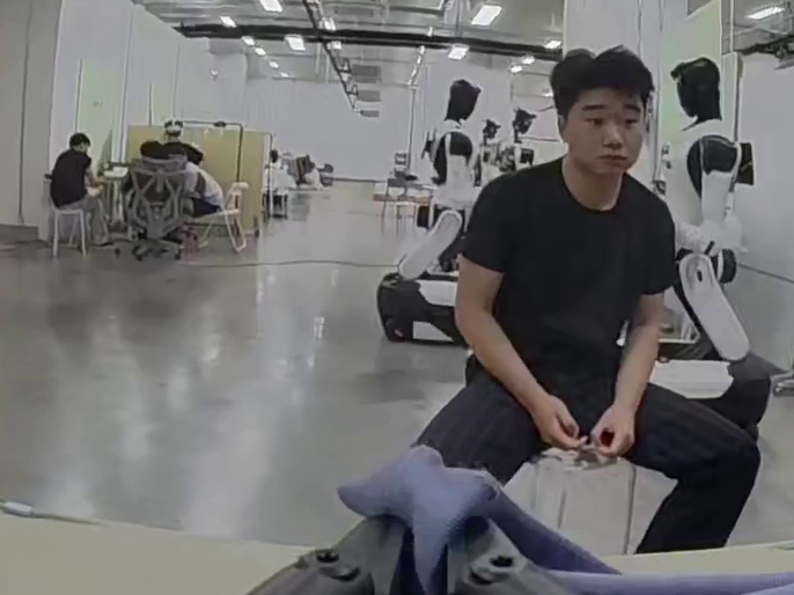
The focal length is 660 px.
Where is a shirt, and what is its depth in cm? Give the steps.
Position in the image: (576, 266)
Edges: (493, 310), (669, 215)
Span in the image = sqrt((669 - 493)^2 + (310 - 215)^2) = 200 px
True span ≈ 45.1 cm
Distance = focal length * true span / span in the image = 660 * 45.1 / 200 = 148.8 cm
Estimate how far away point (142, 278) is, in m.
5.08
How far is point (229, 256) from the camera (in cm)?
613.1
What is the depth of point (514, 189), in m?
1.39
